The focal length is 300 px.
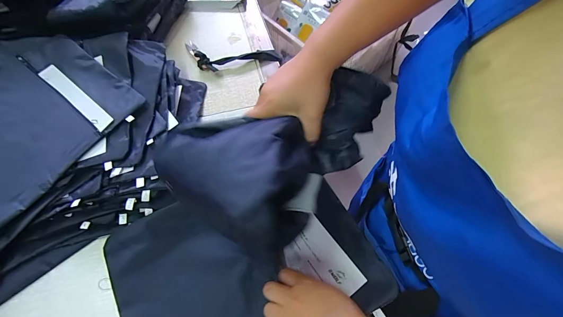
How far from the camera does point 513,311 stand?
0.157m

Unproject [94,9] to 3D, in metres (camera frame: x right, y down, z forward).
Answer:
(-0.345, -0.274, 0.548)

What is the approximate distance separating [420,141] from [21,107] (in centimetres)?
63.8

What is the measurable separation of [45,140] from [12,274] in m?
0.206

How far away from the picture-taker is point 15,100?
20.57 inches

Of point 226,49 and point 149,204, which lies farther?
point 226,49

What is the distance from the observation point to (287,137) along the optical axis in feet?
1.084

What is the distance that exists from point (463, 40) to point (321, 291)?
28.2 cm

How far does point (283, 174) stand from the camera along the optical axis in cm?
28.7

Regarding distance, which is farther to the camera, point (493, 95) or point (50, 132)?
point (50, 132)

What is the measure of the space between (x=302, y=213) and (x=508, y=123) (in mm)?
215

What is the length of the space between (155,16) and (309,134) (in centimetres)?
49.1

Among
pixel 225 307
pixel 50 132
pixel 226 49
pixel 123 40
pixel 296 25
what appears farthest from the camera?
pixel 296 25

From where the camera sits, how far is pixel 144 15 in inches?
24.19

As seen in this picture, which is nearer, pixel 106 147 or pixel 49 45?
pixel 106 147

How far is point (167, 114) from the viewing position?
511 millimetres

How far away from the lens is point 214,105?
1.917ft

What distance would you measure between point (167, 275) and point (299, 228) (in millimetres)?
220

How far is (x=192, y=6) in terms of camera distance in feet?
2.394

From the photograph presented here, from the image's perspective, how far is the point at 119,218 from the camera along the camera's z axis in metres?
0.454

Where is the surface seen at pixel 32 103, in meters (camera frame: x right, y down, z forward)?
(-0.438, -0.098, 0.523)

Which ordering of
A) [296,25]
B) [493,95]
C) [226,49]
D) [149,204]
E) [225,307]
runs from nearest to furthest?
1. [493,95]
2. [225,307]
3. [149,204]
4. [226,49]
5. [296,25]

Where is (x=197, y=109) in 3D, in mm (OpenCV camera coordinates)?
(-160, -93, 567)
